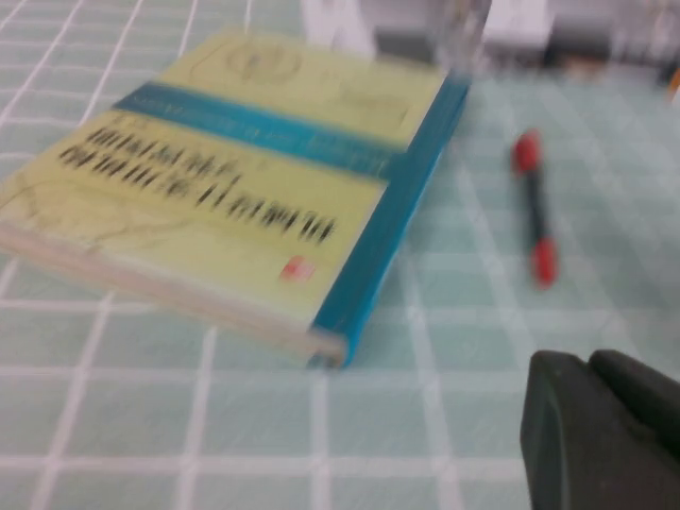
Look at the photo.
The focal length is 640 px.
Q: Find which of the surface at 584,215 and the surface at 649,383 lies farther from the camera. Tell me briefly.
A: That would be the surface at 584,215.
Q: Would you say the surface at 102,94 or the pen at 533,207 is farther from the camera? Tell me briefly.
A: The surface at 102,94 is deeper.
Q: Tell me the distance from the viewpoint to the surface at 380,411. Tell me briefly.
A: That's 0.253 m.
